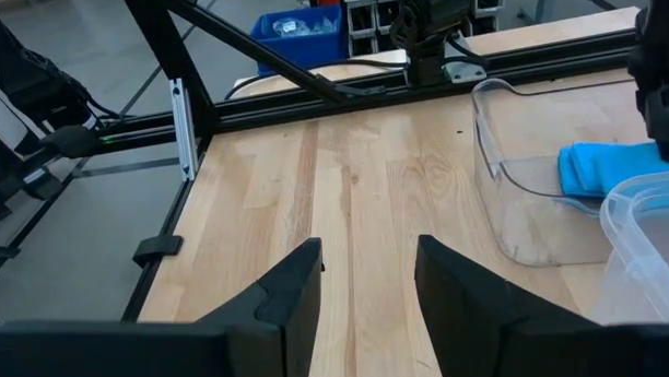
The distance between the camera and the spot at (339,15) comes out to 2103 millimetres.
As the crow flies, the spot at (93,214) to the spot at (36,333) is 2287 millimetres.
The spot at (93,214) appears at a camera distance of 1913 millimetres.
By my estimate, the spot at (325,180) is 461 millimetres from the camera.
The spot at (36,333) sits 34 millimetres from the camera.
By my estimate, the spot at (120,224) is 1810 millimetres from the camera.
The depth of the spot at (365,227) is 395 millimetres.
